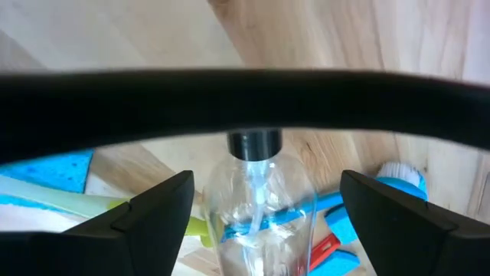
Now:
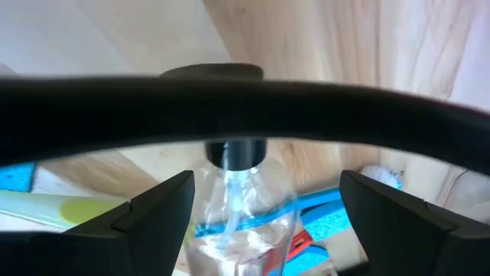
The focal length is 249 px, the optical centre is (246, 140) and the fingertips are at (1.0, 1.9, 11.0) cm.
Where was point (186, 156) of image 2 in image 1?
[212, 159]
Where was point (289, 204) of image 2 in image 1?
[308, 197]
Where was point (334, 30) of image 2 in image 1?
[335, 34]
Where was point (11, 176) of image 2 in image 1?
[71, 178]
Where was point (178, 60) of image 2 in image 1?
[195, 63]
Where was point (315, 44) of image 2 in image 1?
[319, 47]
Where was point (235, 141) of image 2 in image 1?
[252, 132]
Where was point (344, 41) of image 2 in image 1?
[345, 42]
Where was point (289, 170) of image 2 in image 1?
[309, 168]
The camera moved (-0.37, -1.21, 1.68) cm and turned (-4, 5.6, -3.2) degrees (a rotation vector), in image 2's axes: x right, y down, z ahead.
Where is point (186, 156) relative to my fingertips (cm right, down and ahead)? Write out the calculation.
Same point in image 1: (212, 159)
Lens distortion: small
With the camera's turn undone = (212, 159) rotated by (4, -5.6, 3.2) degrees = (186, 139)
Shift in y = 139 - 156 = -17 px
Pixels from centre = 139 - 140 = -1 px
Depth = (focal length · move down - pixels from centre · move ahead) / shift = (249 · (-1.21) - (-1) · 1.68) / (-17) = (-301.29 - (-1.68)) / (-17) = -299.61 / (-17) = 17.6 cm
Right of the camera = (x - centre x) · depth / focal length = (186 - 246) · 17.6 / 249 = -4.2 cm
Down from the camera = (y - centre y) · depth / focal length = (156 - 140) · 17.6 / 249 = 1.1 cm
From the fingertips = (right, down, depth) - fingertips = (-4.2, 1.1, 17.6) - (1.0, 1.9, 11.0) = (-5.2, -0.8, 6.6) cm
Would the fingertips close on that exact spot? no
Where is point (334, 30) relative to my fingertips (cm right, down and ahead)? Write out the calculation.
Same point in image 1: (335, 34)
Lens distortion: small
With the camera's turn undone = (335, 34) rotated by (4, -5.6, 3.2) degrees = (317, 21)
Shift in x = 317 - 334 = -17 px
Pixels from centre = 317 - 246 = 71 px
Depth = (focal length · move right - pixels from centre · move ahead) / shift = (249 · (-0.37) - 71 · 1.68) / (-17) = (-92.13 - 119.28) / (-17) = -211.41 / (-17) = 12.4 cm
Right of the camera = (x - centre x) · depth / focal length = (334 - 246) · 12.4 / 249 = 4.4 cm
Down from the camera = (y - centre y) · depth / focal length = (30 - 140) · 12.4 / 249 = -5.5 cm
From the fingertips = (right, down, depth) - fingertips = (4.4, -5.5, 12.4) - (1.0, 1.9, 11.0) = (3.4, -7.4, 1.4) cm
Would the fingertips close on that exact spot? no
